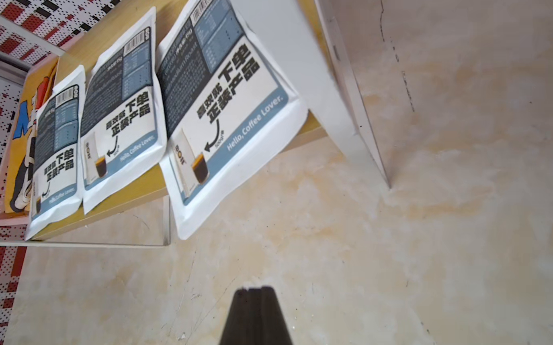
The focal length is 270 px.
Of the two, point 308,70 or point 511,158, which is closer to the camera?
point 308,70

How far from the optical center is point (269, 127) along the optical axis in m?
0.118

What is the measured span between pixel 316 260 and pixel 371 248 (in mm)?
53

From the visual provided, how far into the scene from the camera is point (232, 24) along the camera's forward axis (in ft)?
0.474

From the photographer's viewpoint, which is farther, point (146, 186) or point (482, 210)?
point (482, 210)

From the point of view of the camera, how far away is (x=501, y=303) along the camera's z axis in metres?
0.215

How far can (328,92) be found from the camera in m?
0.101

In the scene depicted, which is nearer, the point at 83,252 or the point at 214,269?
the point at 214,269

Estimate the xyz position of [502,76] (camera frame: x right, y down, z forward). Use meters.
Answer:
(0.190, -0.077, 0.243)

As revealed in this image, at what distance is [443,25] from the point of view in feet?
0.893

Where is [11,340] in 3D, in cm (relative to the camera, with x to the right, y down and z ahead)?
(-53.0, 31.2, 50.8)

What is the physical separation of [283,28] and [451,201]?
0.751 ft

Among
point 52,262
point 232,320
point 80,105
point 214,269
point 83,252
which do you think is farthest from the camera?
point 52,262

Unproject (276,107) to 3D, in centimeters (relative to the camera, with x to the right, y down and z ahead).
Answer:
(0.0, -2.7, 11.7)

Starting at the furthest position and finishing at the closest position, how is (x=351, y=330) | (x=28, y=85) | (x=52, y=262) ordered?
(x=28, y=85) → (x=52, y=262) → (x=351, y=330)

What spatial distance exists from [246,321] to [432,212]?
21.9 cm

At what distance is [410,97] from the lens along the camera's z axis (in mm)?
272

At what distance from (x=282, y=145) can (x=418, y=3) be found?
0.267 metres

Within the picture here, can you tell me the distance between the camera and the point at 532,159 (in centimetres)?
22.4

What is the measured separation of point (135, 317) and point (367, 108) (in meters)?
0.395

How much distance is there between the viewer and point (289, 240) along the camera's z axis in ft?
0.974

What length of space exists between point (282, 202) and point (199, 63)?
18.5cm

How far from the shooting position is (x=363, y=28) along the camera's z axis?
12.16 inches
